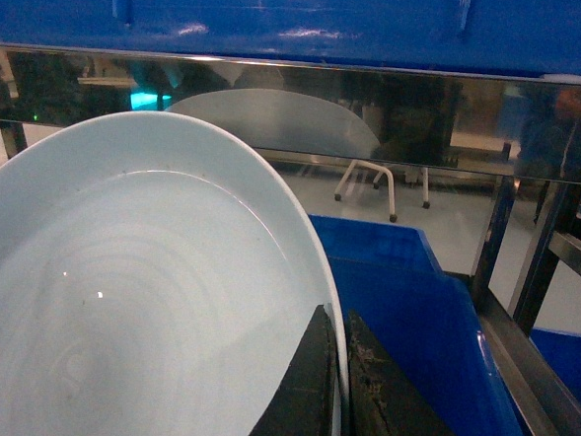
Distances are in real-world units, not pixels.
Input: Checking: how far is pixel (91, 296) from pixel (254, 430)? Reply in plain English.
Output: The distance from pixel (91, 296) to pixel (254, 430) is 4 inches.
Input: Is pixel (4, 323) nearer to the camera than pixel (254, 430), or the other way round? Reply in plain English.
Output: Of pixel (254, 430) and pixel (4, 323), the shallower in depth is pixel (254, 430).
Input: Find which of pixel (563, 58) and pixel (164, 264) lies farther from the camera. Reply in plain English.
Output: Of the pair pixel (563, 58) and pixel (164, 264), the one farther out is pixel (563, 58).
Input: At what distance from the camera does pixel (466, 65) appear? Reply in plain English.
Output: Along the camera's viewing axis, pixel (466, 65) is 7 inches out.
Input: Give me the range from the camera to pixel (91, 296). Reply in plain English.
Output: Seen from the camera, pixel (91, 296) lies at a depth of 5 inches.
Input: Estimate how far from the lens pixel (100, 215) is. Reply in plain English.
Output: The depth of pixel (100, 215) is 6 inches.
